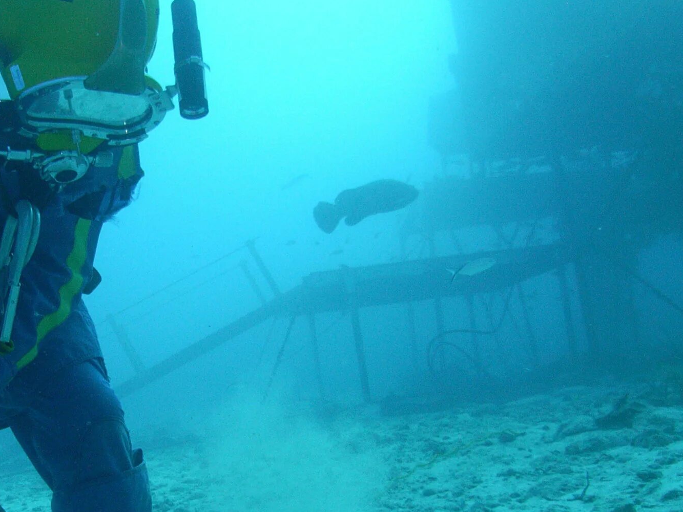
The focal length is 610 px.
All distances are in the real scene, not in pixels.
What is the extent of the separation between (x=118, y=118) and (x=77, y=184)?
1.43ft

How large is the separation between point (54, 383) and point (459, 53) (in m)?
14.3

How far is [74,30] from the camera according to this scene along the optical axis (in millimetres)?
1625

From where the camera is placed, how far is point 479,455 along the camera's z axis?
16.7 ft

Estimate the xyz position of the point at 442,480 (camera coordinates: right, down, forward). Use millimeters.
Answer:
(710, 1617, 4412)

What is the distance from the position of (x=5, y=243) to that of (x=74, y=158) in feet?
1.09

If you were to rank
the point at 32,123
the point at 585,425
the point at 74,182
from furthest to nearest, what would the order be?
the point at 585,425 > the point at 74,182 > the point at 32,123

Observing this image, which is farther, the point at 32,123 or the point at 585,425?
the point at 585,425

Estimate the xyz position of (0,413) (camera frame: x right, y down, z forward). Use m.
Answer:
(-1.07, 0.49, 1.75)

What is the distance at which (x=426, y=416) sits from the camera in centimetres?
894

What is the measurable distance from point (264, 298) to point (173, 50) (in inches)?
460

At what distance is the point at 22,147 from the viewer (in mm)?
1549

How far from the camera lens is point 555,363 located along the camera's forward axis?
15491 mm

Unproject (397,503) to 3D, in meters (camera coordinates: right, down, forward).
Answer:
(0.35, 1.59, 3.88)

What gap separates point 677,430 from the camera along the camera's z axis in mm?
4653

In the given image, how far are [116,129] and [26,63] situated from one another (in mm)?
303

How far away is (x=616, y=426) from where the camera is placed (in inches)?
201

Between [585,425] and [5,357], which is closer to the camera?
[5,357]

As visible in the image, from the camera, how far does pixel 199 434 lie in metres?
10.9

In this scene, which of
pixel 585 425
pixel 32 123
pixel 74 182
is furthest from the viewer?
pixel 585 425

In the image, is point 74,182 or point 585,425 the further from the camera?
point 585,425

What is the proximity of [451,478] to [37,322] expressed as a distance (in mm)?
3457

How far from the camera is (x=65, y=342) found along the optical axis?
1.83m
